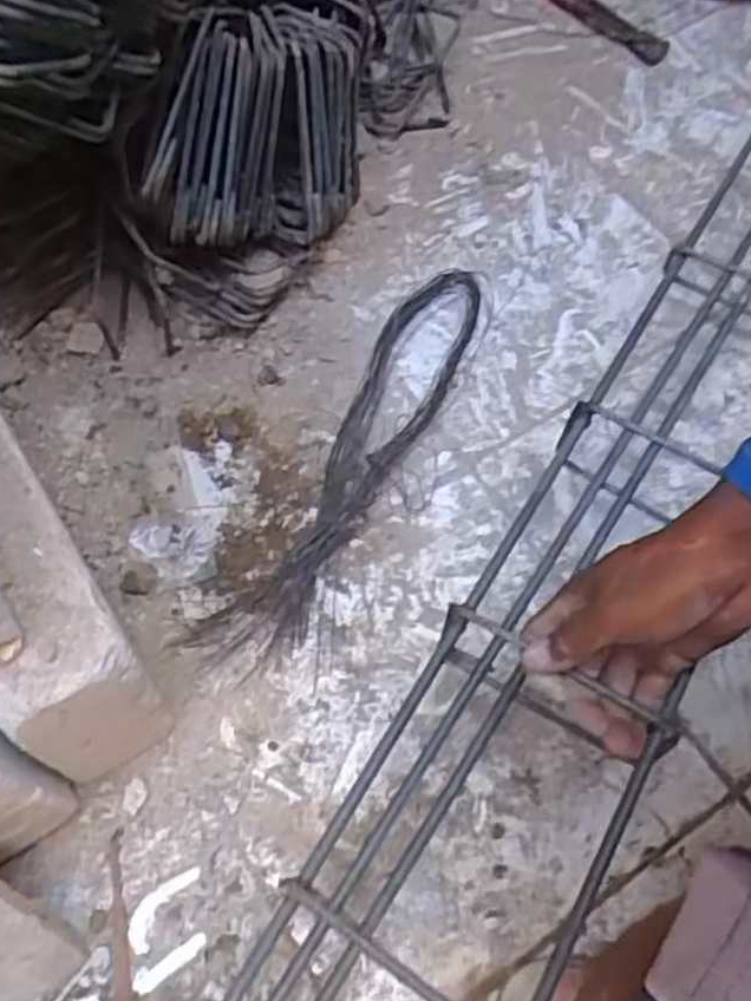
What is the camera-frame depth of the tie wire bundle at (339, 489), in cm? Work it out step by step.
Opposite edges: (475, 276), (229, 653)
Real size across the line of sight ≈ 36.3 cm
Size in pixels = √((475 − 229)² + (653 − 276)²) = 450 px
Focal length ≈ 870 px
Distance = focal length × real size / size in pixels = 870 × 36.3 / 450 = 70.2 cm
